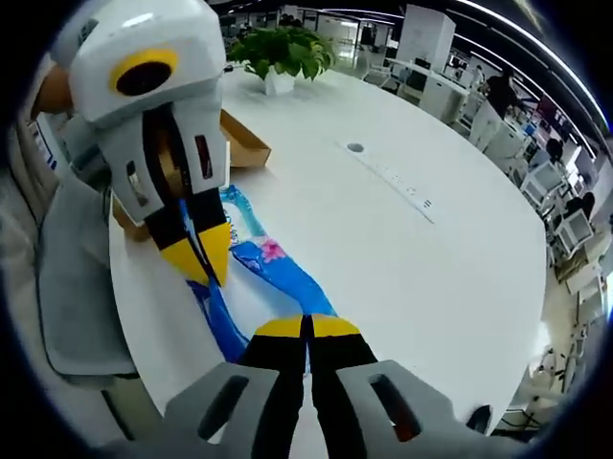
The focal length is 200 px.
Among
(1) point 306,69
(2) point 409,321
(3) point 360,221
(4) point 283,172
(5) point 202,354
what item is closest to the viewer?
(5) point 202,354

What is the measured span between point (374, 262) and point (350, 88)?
81.7cm

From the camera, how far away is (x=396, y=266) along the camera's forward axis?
0.935 feet

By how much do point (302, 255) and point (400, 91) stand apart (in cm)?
448.5

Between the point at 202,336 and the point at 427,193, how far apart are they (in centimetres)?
48.5

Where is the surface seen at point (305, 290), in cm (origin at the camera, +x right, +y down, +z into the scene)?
(-0.2, 4.9, 15.0)

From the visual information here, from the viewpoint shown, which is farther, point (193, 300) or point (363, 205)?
point (363, 205)

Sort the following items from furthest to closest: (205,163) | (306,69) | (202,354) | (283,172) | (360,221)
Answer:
1. (306,69)
2. (283,172)
3. (360,221)
4. (202,354)
5. (205,163)

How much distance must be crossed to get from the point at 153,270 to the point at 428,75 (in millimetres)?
3439

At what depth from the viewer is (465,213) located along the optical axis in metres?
0.357

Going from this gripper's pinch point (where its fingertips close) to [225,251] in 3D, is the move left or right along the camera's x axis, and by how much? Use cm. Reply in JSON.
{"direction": "left", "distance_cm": 6.5}

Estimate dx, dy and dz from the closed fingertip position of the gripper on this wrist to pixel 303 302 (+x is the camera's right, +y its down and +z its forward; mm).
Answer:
(-14, 1, 13)

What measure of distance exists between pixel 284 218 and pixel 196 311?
0.649 ft

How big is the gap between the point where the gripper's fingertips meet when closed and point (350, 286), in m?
0.149

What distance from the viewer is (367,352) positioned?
6.6 cm

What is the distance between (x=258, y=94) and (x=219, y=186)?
2.440 feet

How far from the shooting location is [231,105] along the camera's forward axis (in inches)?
23.10

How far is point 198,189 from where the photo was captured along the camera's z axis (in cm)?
10.5

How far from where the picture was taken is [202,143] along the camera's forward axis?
0.102 m

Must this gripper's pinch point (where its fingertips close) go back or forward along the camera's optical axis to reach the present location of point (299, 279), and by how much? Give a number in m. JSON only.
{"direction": "forward", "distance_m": 0.032}

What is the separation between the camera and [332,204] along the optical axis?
34.6 cm

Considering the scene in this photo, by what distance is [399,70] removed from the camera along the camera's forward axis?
3122mm

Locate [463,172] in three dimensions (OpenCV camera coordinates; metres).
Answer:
(0.457, -0.157, 0.449)

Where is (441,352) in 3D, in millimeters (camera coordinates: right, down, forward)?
(197, 187, 205)

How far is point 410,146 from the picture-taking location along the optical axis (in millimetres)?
483

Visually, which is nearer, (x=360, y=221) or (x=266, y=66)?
(x=360, y=221)

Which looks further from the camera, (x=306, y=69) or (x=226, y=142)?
(x=306, y=69)
